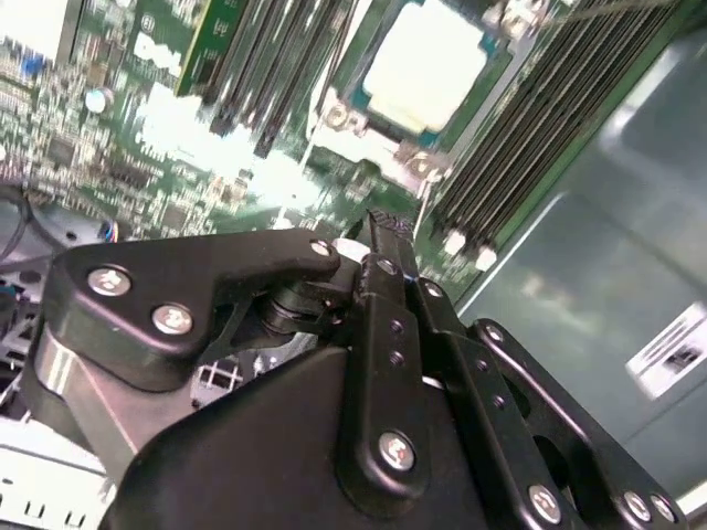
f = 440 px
(1) Looking at this photo, what's the depth of the cpu @ (x=425, y=66)?
(a) 261 mm
(b) 186 mm
(c) 513 mm
(d) 366 mm
Solution: b
(2) distance camera point (x=61, y=93)
(a) 396 mm
(b) 193 mm
Solution: b
(3) how far away is point (x=365, y=392) from the camera in this shot
(a) 70 mm
(b) 101 mm
Solution: a
(4) What depth would a depth sensor at the camera report for point (x=120, y=216)?
(a) 224 mm
(b) 415 mm
Solution: a
(5) Which is the more faraway one, point (x=593, y=91) or point (x=109, y=445)?
(a) point (x=593, y=91)
(b) point (x=109, y=445)
Solution: a
(6) Next, the distance between point (x=232, y=405) and the cpu @ (x=425, y=66).
(a) 319 mm
(b) 168 mm
Solution: b
(7) Using depth, how far is point (x=61, y=93) from point (x=120, y=216)?
(a) 111 mm
(b) 61 mm
Solution: b
